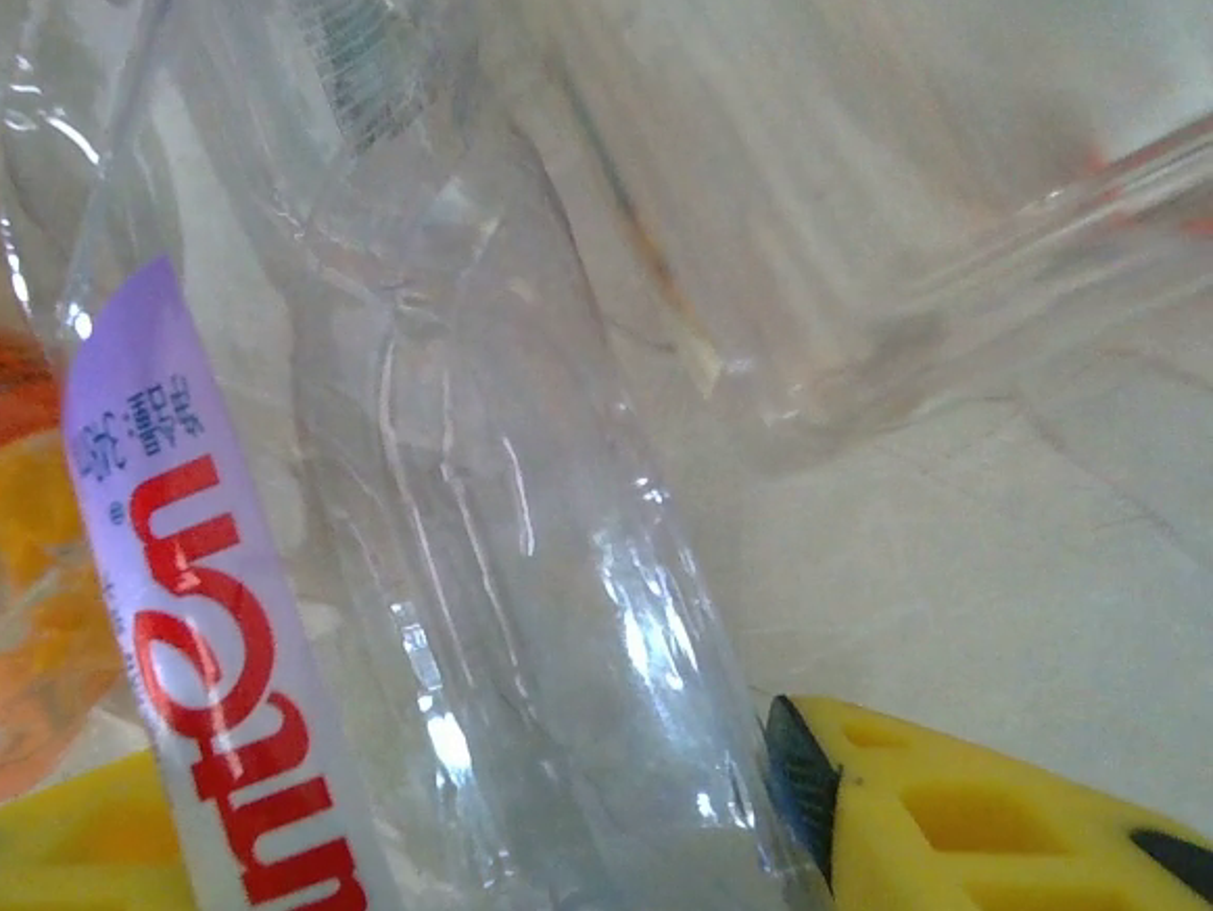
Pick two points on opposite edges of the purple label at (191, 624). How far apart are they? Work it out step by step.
Physical size ≈ 1.3 cm
Edge pixels: (122, 647), (291, 592)
Size in pixels = sqrt((291 - 122)^2 + (647 - 592)^2) = 178 px
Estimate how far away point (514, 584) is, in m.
0.118
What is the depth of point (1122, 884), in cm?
5.6
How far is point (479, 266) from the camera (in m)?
0.128
